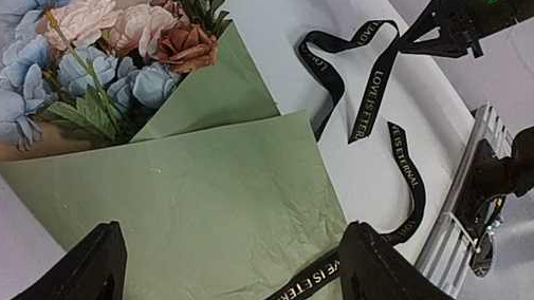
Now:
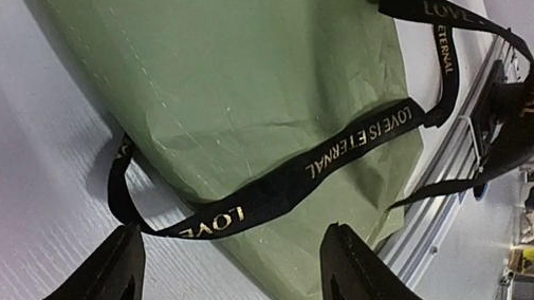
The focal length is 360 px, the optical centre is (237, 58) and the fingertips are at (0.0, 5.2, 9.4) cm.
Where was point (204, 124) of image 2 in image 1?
out of view
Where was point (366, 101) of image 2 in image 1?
[308, 256]
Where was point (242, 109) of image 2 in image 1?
[200, 289]
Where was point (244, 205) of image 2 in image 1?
out of view
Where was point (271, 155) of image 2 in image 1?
out of view
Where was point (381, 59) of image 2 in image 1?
[321, 218]
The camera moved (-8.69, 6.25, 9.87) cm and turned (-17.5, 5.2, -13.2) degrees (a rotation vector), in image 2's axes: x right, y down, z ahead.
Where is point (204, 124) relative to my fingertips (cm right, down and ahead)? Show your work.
Match in image 1: out of view, so can't triangulate
Depth ≈ 16.8 cm
Right of the camera = (x - centre x) × depth / focal length = (204 - 237) × 16.8 / 360 = -1.5 cm
Down from the camera = (y - centre y) × depth / focal length = (124 - 58) × 16.8 / 360 = 3.1 cm
Offset = (right, down, depth) - fingertips = (-1.5, 3.1, 16.8) - (0.0, 5.2, 9.4) = (-1.5, -2.1, 7.4) cm
Between the fingers? no
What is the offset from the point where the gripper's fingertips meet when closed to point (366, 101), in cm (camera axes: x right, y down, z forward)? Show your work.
Match in image 1: (308, 256)
Lens distortion: noticeable, but triangulation still works here
Corrected for the turn = (308, 256) rotated by (17.5, -5.2, 13.2) degrees = (239, 136)
Parallax in x = 239 - 366 = -127 px
Pixels from centre = 239 - 237 = 2 px
Depth = (focal length × move right - pixels from centre × move ahead) / parallax = (360 × (-8.69) - 2 × 9.87) / (-127) = (-3128.4 - 19.74) / (-127) = -3148.14 / (-127) = 24.8 cm
Right of the camera ≈ 9.3 cm
Down from the camera ≈ 3.1 cm
Offset = (right, down, depth) - fingertips = (9.3, 3.1, 24.8) - (0.0, 5.2, 9.4) = (9.3, -2.1, 15.4) cm
Between the fingers? no
